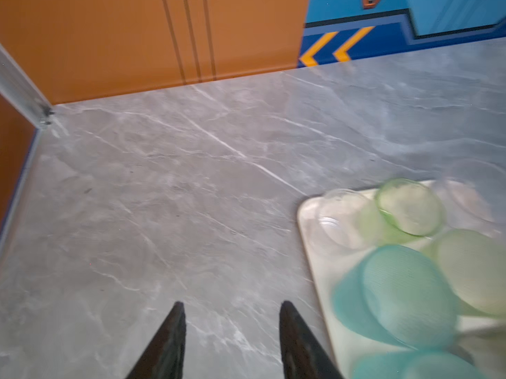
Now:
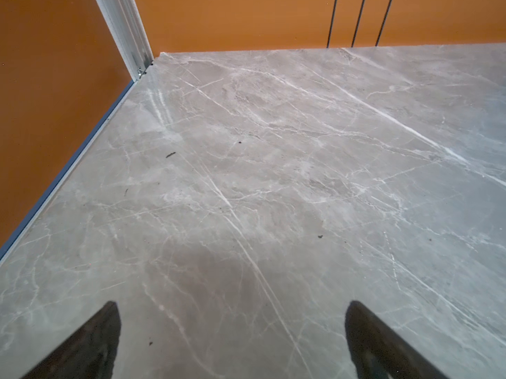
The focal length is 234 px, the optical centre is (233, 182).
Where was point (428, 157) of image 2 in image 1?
[229, 159]
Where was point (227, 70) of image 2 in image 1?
[115, 115]
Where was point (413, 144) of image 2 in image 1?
[223, 152]
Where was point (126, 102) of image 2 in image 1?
[42, 156]
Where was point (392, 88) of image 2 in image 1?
[217, 115]
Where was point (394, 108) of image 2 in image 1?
[217, 130]
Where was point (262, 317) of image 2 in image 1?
[153, 260]
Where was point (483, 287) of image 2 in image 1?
[241, 217]
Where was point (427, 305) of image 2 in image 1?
[220, 231]
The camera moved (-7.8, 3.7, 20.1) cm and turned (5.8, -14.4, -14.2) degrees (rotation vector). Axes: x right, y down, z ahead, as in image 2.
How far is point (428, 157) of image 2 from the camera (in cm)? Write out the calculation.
Same point in image 1: (229, 159)
Lens distortion: small
Without the rotation = (229, 159) rotated by (-5.8, 14.4, 14.2) degrees = (291, 189)
Shift in x = 291 - 428 = -137 px
Pixels from centre = 291 - 233 = 58 px
Depth = (focal length × move right - pixels from centre × move ahead) / shift = (234 × (-7.8) - 58 × 20.1) / (-137) = (-1825.2 - 1165.8) / (-137) = -2991 / (-137) = 21.8 cm
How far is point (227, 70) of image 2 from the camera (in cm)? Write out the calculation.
Same point in image 1: (115, 115)
Lens distortion: small, but non-square pixels can throw off triangulation
Depth ≈ 35.7 cm
